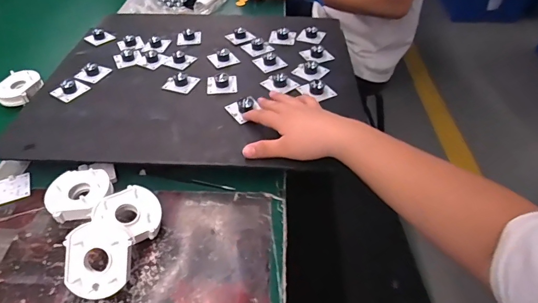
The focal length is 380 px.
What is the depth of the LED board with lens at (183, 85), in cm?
58.6
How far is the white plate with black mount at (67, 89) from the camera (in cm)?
58.2
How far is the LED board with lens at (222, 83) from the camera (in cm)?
57.8
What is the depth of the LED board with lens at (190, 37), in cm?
69.3
